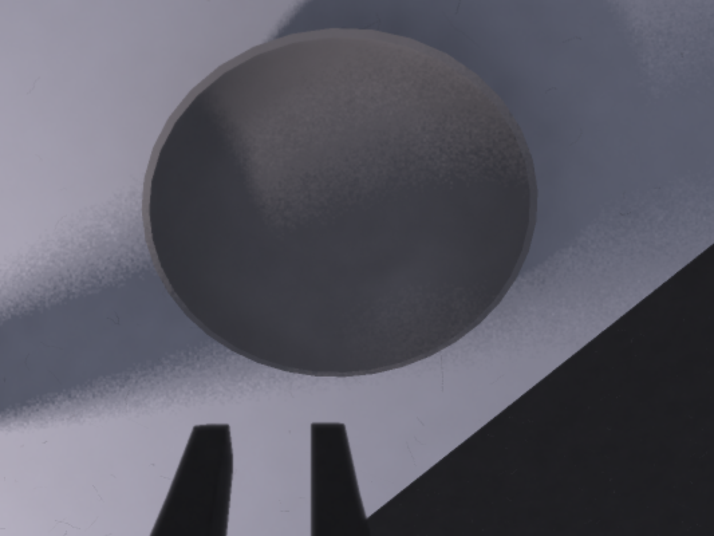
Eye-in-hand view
<question>what is distance of the bowl at pixel (339, 203) to the camera
A: 13.6 cm
B: 20.3 cm
C: 30.5 cm
D: 45.7 cm</question>
<answer>C</answer>
<question>what is distance of pixel (504, 358) to the camera
A: 36.8 cm
B: 25.6 cm</question>
<answer>A</answer>
<question>what is distance of pixel (139, 456) to the camera
A: 82.6 cm
B: 19.1 cm
C: 39.7 cm
D: 9.2 cm</question>
<answer>C</answer>
<question>what is distance of pixel (615, 93) to the camera
A: 13.9 cm
B: 28.8 cm</question>
<answer>B</answer>
<question>what is distance of pixel (71, 174) to the camera
A: 29.4 cm
B: 6.4 cm
C: 63.0 cm
D: 13.7 cm</question>
<answer>A</answer>
